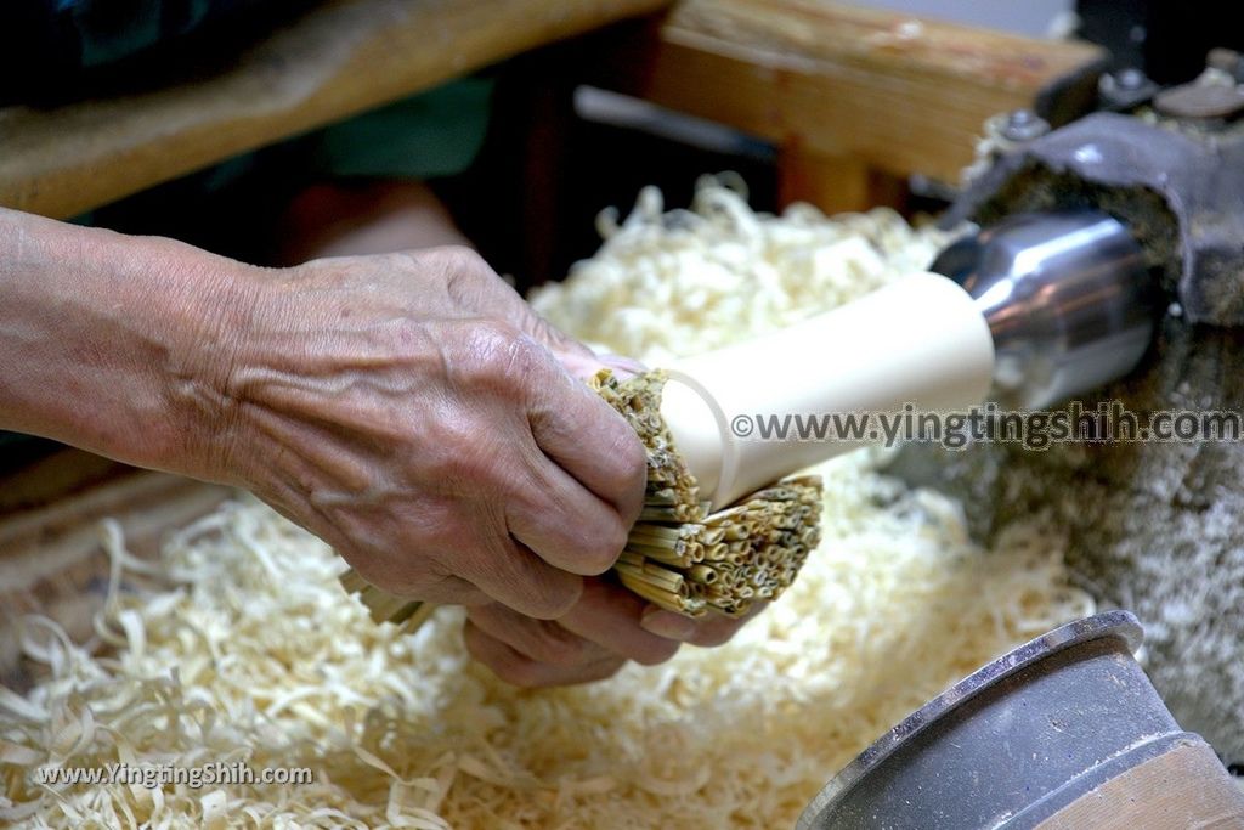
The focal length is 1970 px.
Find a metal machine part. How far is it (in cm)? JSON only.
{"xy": [1057, 301], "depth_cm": 50.9}
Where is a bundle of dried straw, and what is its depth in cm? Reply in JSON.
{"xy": [680, 530], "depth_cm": 44.7}
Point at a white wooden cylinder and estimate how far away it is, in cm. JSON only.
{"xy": [827, 379], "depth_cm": 47.3}
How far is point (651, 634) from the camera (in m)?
0.48
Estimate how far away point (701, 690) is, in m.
0.53
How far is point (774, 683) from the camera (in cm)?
52.7
